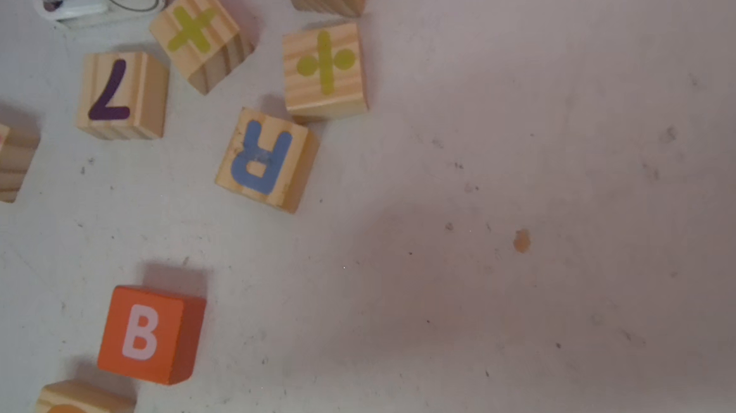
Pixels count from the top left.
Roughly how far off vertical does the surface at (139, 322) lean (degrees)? Around 88°
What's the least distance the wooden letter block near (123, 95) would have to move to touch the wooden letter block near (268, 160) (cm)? Around 3.6cm
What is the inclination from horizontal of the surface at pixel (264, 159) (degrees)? Around 2°
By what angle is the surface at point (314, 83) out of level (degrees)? Around 3°
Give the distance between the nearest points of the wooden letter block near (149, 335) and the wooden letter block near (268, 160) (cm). Around 4.0cm
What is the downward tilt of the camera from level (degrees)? Around 75°
